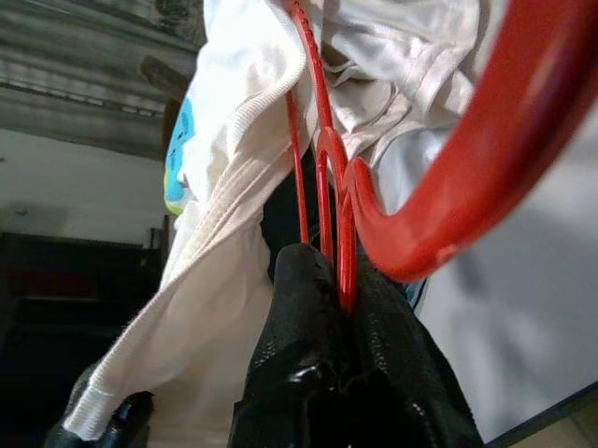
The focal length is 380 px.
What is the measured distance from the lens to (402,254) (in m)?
0.057

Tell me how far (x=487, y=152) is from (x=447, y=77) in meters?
0.137

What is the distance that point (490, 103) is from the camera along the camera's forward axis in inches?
1.70

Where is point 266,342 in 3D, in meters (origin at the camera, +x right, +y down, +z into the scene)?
(-0.006, 0.021, 0.064)

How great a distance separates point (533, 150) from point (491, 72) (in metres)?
0.011

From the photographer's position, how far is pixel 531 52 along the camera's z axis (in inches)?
1.60

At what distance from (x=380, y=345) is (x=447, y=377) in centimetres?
1.2

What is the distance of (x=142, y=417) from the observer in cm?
15.2

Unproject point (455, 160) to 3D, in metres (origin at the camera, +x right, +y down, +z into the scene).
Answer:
(0.019, -0.007, 0.047)

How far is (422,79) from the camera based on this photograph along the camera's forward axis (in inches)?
6.43

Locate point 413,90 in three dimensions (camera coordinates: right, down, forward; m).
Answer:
(0.050, -0.058, 0.166)

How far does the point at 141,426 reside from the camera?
154mm

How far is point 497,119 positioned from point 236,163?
0.129m

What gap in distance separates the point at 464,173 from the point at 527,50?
0.57 inches

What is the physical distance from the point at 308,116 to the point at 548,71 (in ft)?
0.458

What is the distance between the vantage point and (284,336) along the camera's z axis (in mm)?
63

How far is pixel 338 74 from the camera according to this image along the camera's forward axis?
0.181 m

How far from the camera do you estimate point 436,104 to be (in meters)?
0.166
